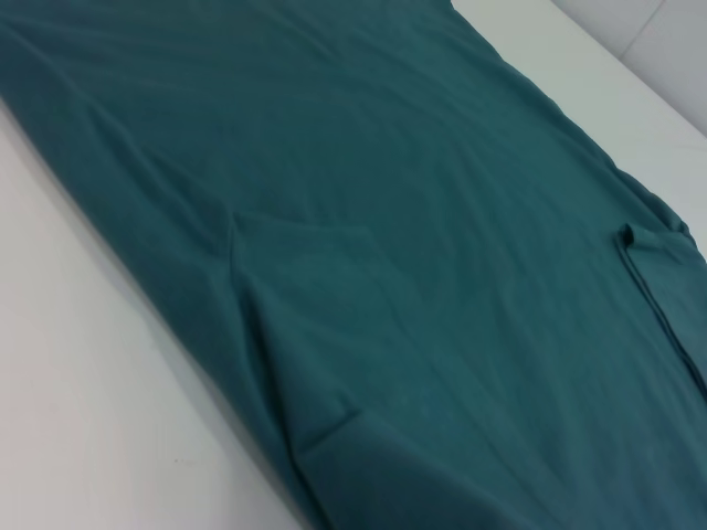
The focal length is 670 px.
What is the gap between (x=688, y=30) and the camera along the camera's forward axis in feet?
2.965

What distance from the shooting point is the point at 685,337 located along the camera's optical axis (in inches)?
17.45

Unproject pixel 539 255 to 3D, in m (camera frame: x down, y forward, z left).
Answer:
(-0.009, 0.436, -0.125)

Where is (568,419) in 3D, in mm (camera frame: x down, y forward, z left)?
(73, 329, -108)

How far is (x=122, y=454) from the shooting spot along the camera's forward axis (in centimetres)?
21.8

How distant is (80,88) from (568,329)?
0.293 metres

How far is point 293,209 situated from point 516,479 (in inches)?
6.64

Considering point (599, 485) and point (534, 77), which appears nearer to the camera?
point (599, 485)

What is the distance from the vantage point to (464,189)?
45.5cm

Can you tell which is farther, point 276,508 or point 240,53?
point 240,53

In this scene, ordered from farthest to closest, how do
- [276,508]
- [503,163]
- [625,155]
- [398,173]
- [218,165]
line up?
[625,155], [503,163], [398,173], [218,165], [276,508]

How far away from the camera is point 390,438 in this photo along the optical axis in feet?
0.799

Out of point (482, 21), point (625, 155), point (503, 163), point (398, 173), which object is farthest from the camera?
point (482, 21)

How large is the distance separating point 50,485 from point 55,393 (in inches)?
1.28

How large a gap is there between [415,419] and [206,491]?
96 millimetres

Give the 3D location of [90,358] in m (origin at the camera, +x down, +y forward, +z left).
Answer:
(0.031, 0.238, 0.090)

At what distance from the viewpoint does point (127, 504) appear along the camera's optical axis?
208 millimetres

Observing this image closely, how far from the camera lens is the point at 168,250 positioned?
284 millimetres

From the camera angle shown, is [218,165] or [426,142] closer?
[218,165]

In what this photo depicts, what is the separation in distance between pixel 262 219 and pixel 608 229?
30.2 cm

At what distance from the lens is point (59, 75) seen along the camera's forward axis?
34.1 cm

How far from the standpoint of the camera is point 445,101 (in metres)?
0.555

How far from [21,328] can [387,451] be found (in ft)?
0.439
